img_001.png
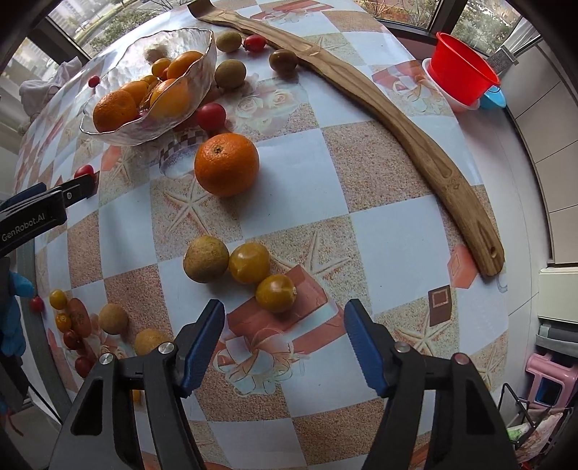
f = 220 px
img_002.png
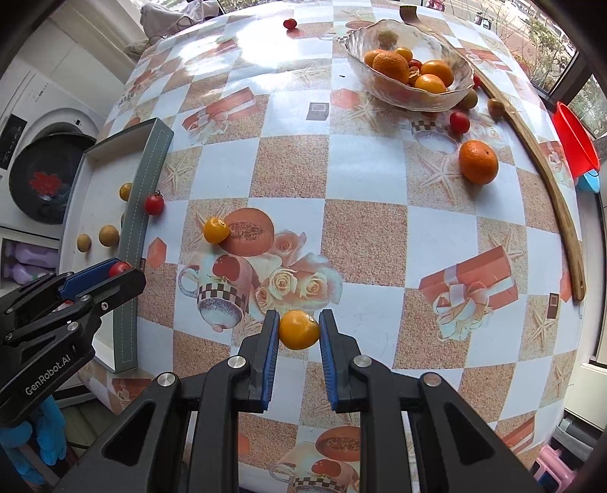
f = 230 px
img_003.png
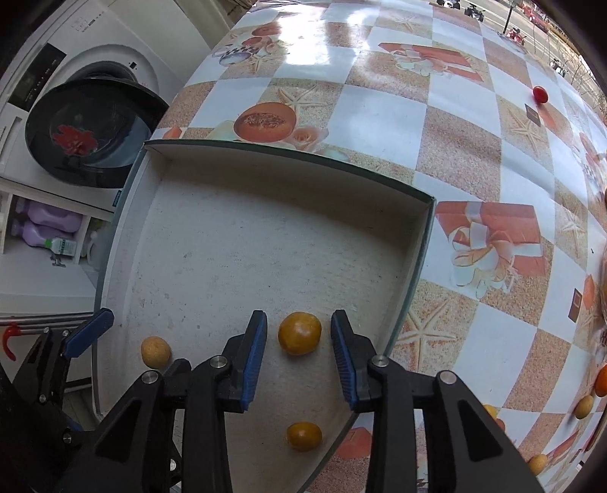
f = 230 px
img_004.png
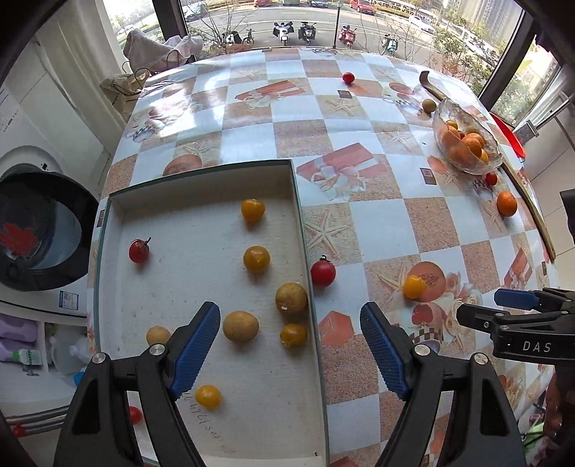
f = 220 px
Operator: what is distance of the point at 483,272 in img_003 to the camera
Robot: 0.111 m
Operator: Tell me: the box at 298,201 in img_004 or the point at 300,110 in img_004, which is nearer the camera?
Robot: the box at 298,201 in img_004
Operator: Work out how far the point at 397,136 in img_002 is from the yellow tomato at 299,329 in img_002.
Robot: 0.180 m
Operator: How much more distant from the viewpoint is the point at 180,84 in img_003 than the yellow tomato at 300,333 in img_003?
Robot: 0.550 m
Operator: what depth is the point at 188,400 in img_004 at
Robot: 0.153 m
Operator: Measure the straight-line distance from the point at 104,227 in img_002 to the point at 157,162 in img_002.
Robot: 0.100 m
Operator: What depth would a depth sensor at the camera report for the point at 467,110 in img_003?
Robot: 0.118 m
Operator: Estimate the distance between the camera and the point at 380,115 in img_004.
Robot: 0.263 m
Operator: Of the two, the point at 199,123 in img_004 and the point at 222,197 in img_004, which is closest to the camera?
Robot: the point at 222,197 in img_004
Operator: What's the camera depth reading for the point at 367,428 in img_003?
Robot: 0.118 m
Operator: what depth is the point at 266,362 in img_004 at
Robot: 0.168 m
